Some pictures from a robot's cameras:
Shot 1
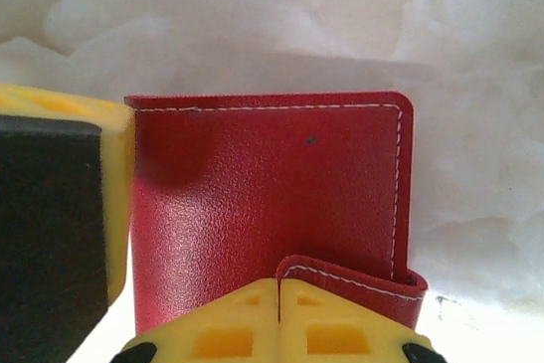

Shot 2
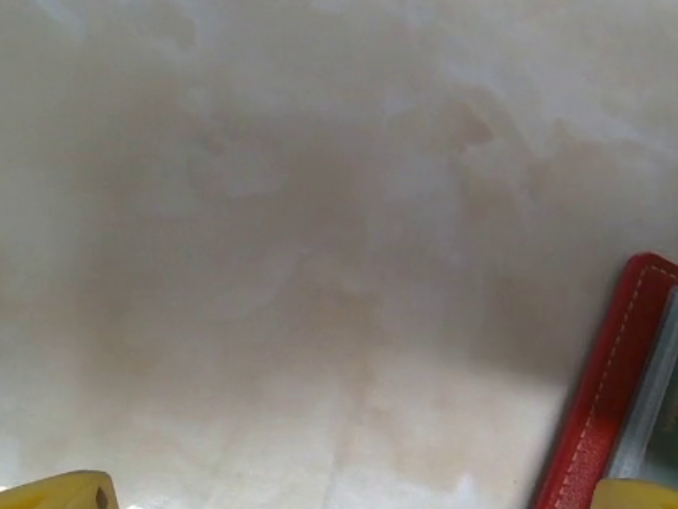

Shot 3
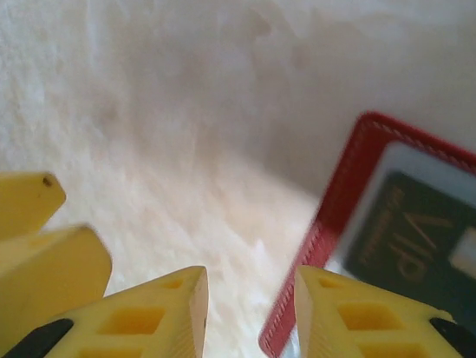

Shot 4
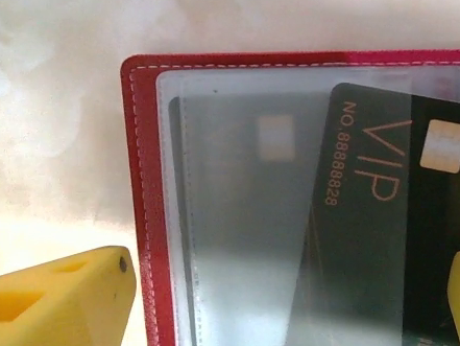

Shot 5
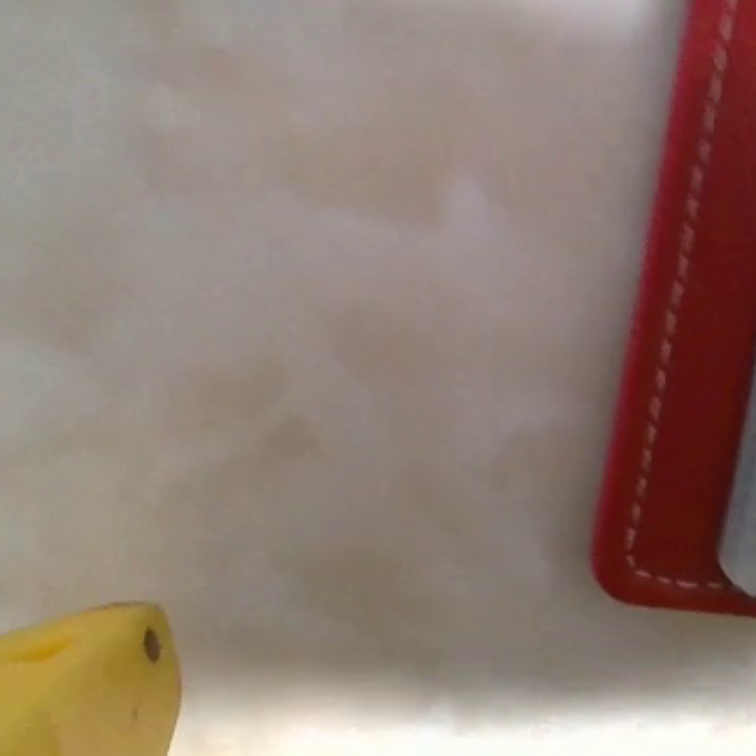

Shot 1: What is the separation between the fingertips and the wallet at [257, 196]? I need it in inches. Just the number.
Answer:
1.0
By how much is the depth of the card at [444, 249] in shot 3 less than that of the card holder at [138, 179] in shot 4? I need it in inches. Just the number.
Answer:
1.2
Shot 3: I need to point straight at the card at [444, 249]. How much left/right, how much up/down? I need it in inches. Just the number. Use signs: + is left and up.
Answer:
(-1.9, +0.6)
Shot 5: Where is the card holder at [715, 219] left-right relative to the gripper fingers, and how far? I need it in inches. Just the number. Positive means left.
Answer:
-0.8
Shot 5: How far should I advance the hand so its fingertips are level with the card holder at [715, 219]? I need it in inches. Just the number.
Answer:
0.8
